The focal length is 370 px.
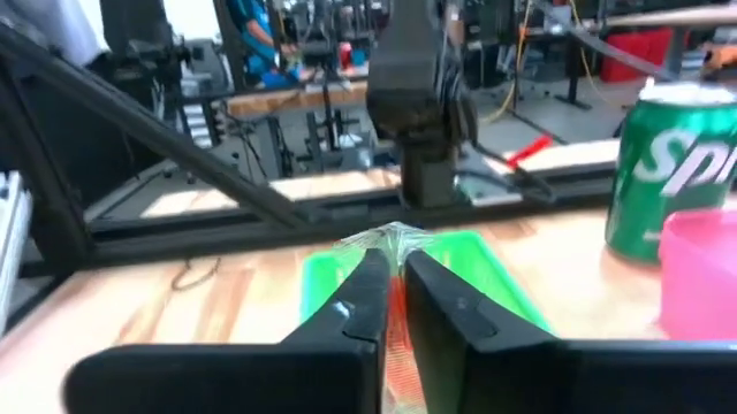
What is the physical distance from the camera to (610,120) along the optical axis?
3.294m

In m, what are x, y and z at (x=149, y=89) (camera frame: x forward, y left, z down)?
(1.456, 0.852, -0.452)

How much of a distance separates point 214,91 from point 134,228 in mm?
1237

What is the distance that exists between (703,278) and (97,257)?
0.469 metres

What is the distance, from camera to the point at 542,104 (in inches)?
160.40

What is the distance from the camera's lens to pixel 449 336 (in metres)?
0.067

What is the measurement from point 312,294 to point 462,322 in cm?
15.6

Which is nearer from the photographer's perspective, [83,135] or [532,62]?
[83,135]

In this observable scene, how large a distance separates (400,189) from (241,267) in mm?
170

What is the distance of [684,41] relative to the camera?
8.513 feet

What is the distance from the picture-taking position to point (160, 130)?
314 mm

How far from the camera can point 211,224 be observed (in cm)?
39.1

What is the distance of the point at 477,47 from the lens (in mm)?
3487

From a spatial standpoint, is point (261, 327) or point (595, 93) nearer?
point (261, 327)

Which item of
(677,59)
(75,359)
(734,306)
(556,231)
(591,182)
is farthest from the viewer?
(677,59)

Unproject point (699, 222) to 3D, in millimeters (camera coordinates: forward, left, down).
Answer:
(215, -193, 11)

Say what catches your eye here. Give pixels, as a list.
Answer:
- small candy (396, 239)

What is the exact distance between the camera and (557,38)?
11.994ft
